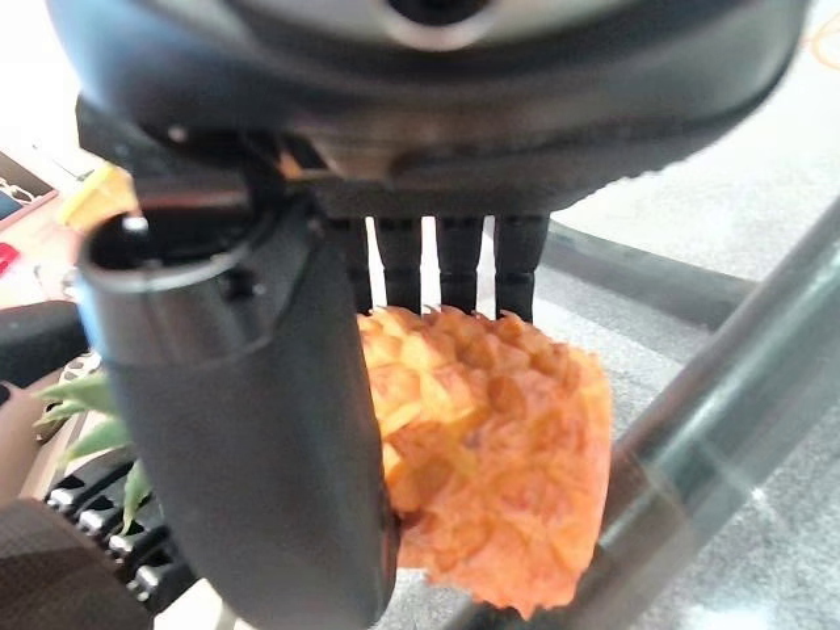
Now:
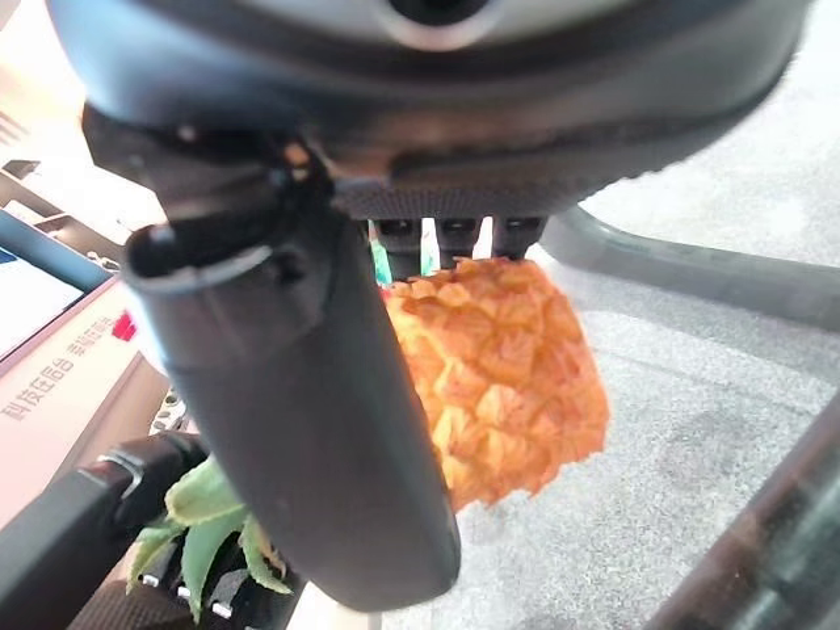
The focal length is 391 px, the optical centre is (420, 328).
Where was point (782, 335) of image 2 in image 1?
[676, 332]
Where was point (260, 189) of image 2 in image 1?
on the gripper
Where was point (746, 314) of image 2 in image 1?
[649, 310]
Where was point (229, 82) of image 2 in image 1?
on the gripper
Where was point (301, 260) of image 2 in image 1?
on the gripper
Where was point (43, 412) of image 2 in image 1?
out of view
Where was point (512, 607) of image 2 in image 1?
hidden
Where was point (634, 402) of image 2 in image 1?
hidden
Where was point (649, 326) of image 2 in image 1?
[566, 314]
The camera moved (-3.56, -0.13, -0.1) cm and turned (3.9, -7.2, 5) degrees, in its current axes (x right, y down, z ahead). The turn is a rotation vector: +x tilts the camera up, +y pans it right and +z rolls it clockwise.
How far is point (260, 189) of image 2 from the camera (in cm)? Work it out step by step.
Match in image 1: it moves with the camera, so can't triangulate
Depth by eye ≈ 5.3 cm
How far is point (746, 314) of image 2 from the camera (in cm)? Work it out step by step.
Match in image 1: (649, 310)
Lens distortion: small
Corrected for the turn = (649, 310) rotated by (-3.9, 7.2, -5) degrees = (718, 312)
Shift in x = 718 − 746 = -28 px
Pixels from centre = 718 − 420 = 298 px
Depth = (focal length × move right − pixels from centre × move ahead) ÷ shift = (391 × (-3.56) − 298 × (-0.1)) ÷ (-28) = (-1391.96 − (-29.8)) ÷ (-28) = -1362.16 ÷ (-28) = 48.6 cm
